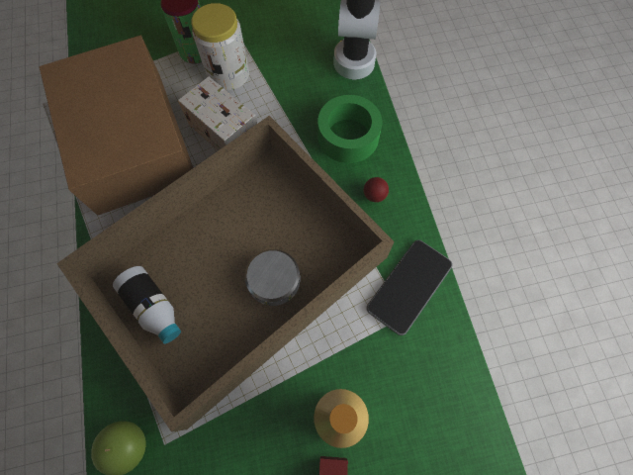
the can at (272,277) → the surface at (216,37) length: 16.1 in.
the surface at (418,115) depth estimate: 62.7 in.
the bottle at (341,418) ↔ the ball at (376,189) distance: 15.0 in.
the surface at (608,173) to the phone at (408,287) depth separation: 31.3 in.
